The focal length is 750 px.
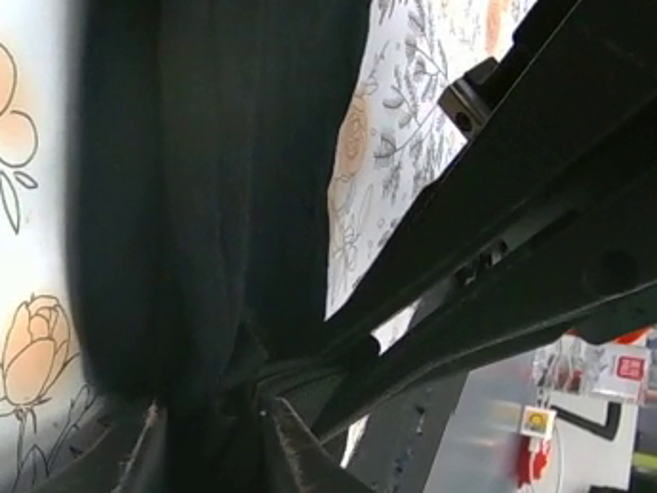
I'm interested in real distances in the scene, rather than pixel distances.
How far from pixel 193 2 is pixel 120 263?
46 mm

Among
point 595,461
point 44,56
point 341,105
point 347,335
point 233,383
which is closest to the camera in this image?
point 44,56

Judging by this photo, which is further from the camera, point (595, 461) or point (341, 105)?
point (595, 461)

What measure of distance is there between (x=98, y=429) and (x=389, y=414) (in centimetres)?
21.1

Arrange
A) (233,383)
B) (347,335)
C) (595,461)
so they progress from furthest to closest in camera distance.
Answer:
(595,461)
(347,335)
(233,383)

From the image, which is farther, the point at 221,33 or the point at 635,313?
the point at 635,313

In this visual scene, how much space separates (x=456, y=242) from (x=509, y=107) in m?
0.03

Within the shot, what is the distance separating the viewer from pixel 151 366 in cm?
13.7

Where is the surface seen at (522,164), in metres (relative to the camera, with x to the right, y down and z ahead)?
(0.035, -0.015, 0.147)

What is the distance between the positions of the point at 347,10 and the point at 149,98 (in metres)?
0.08

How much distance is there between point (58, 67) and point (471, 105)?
4.63 inches

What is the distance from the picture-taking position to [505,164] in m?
0.15

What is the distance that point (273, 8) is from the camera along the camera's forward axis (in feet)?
0.56

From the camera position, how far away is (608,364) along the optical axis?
2.742 ft

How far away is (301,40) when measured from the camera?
0.597 ft

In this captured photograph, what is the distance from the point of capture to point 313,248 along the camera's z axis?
19.7 centimetres

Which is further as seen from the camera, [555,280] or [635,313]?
[635,313]

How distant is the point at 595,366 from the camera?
0.84 m

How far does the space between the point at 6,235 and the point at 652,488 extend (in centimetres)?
296.0

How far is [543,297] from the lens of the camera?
151 millimetres

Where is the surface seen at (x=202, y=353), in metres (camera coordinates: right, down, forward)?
(-0.023, 0.019, 0.133)

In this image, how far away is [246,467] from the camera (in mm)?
139

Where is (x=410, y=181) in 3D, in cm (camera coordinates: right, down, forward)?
(3.3, -2.6, 32.1)
